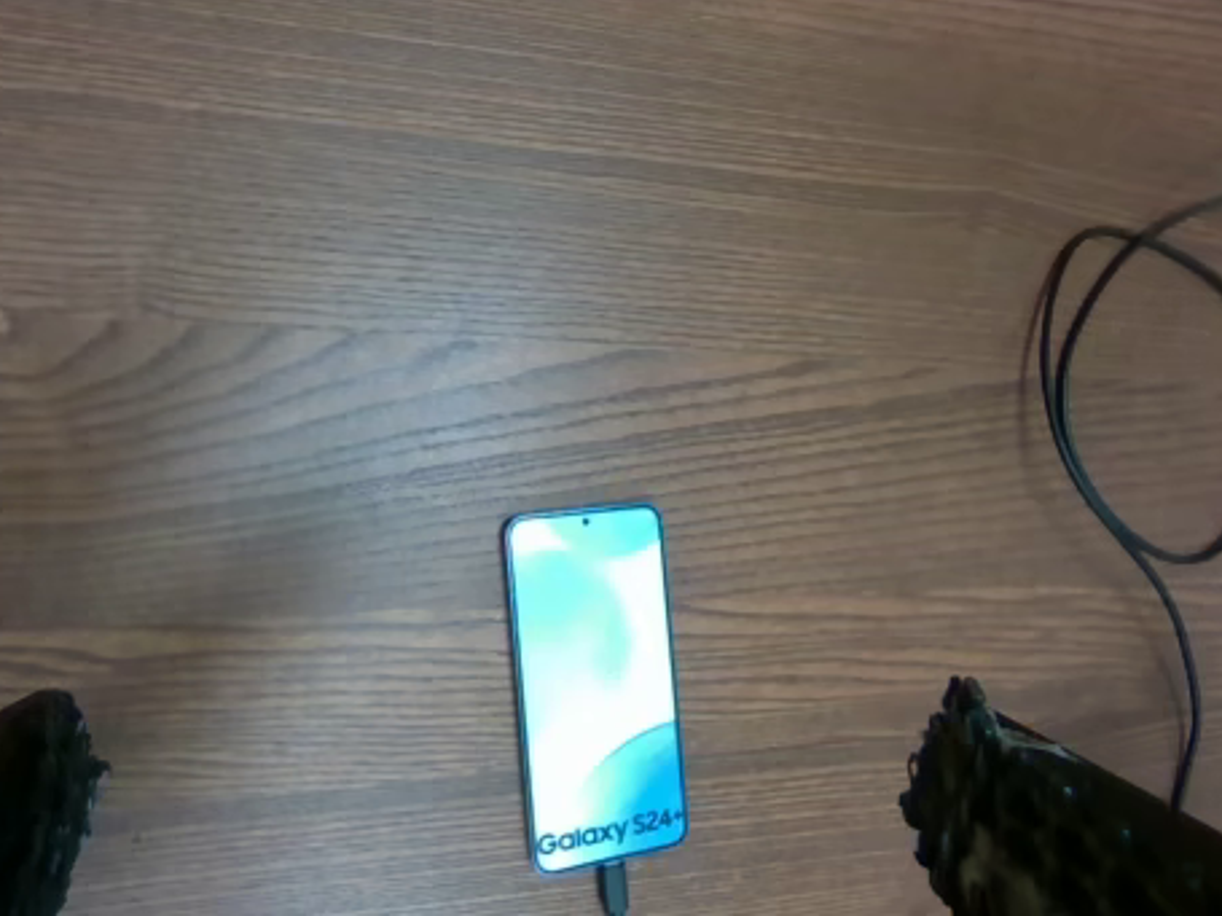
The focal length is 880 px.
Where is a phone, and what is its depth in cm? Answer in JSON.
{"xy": [586, 562], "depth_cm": 39.6}
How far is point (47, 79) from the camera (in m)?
0.345
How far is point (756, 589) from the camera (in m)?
0.431
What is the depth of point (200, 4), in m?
0.365
